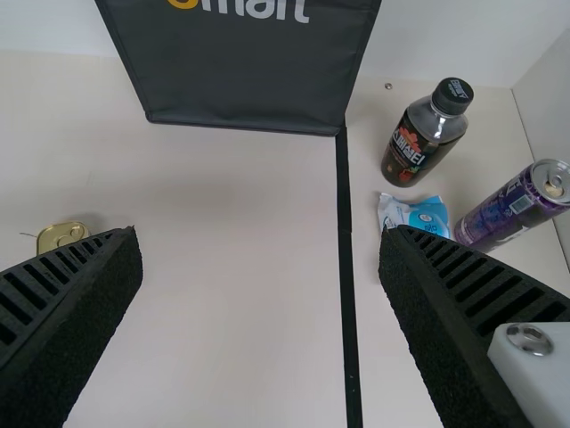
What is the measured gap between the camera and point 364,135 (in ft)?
1.798

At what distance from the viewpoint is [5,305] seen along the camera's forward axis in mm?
77

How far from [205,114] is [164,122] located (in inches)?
2.59

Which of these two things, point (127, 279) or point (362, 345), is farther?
point (362, 345)

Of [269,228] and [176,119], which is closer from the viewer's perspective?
[269,228]

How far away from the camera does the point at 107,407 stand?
369mm

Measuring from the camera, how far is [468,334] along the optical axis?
0.222ft

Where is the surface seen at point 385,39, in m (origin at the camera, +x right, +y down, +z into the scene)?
(0.156, -0.272, 0.545)

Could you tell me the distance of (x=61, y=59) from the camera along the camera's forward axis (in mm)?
571

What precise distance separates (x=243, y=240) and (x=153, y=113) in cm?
23.7

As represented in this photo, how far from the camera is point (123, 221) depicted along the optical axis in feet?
1.508

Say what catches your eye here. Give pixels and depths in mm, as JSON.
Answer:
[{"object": "tin", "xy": [61, 234], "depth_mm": 397}, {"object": "purple can", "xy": [512, 209], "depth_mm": 379}, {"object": "blue-white packet", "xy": [415, 215], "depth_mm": 430}, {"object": "bottle", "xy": [424, 133], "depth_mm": 409}]

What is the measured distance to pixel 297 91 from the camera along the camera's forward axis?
0.469 metres

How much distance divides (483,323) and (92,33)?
2.172 ft

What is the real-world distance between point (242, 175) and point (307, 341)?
24.0cm

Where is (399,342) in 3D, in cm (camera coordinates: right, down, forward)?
(13.7, 15.5, 41.9)

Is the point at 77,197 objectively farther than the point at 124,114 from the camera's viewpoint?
No

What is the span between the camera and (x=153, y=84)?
46.4cm
